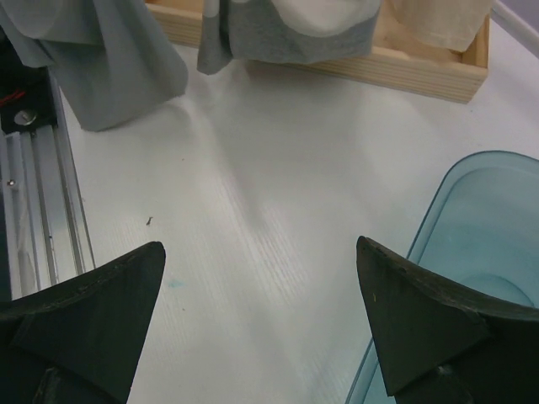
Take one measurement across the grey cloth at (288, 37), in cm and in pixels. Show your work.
True size: about 19.4 cm
Edge pixels: (201, 37), (371, 37)
Size in pixels = 371 - 201 = 170 px
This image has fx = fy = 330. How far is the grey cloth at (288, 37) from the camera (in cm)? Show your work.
Distance from the camera = focal length * true size / size in pixels = 330 * 19.4 / 170 = 37.7 cm
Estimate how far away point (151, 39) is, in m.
0.35
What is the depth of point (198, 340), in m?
0.34
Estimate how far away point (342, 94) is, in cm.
48.5
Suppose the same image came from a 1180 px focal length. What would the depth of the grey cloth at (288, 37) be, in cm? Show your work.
Distance from the camera = focal length * true size / size in pixels = 1180 * 19.4 / 170 = 134.7 cm
